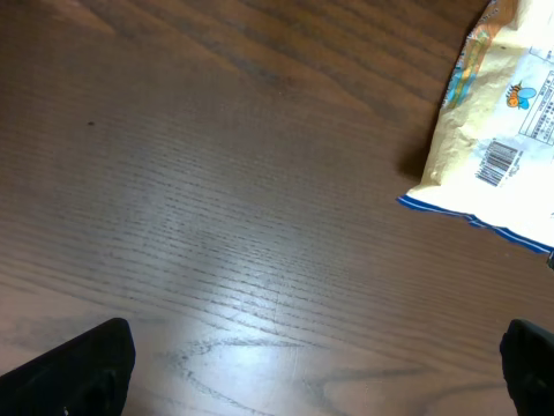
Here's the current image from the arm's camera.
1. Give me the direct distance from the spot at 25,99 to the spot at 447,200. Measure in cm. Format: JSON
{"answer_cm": 26}
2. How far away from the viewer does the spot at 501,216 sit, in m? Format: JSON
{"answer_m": 0.23}
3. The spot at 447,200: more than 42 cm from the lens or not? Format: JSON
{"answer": false}
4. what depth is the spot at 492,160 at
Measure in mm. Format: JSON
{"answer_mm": 205}
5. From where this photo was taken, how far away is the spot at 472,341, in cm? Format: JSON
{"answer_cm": 29}
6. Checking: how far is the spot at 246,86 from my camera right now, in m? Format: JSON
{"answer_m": 0.24}
